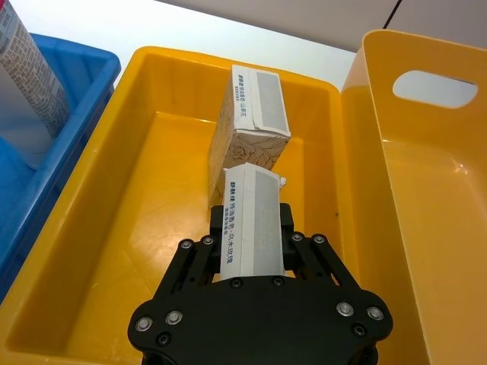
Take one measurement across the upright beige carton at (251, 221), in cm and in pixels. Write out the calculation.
Actual size ~ 2.9 cm
Opposite edges: (222, 221), (280, 221)
Apparent size = 280 - 222 = 58 px
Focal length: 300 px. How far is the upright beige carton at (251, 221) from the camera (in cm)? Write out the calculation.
Distance from the camera = focal length * actual size / apparent size = 300 * 2.9 / 58 = 15.0 cm
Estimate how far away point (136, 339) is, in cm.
9.8
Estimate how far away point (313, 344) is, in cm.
9.4
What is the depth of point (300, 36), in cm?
43.7
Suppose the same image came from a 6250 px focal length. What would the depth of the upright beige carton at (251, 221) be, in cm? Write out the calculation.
Distance from the camera = focal length * actual size / apparent size = 6250 * 2.9 / 58 = 312.5 cm
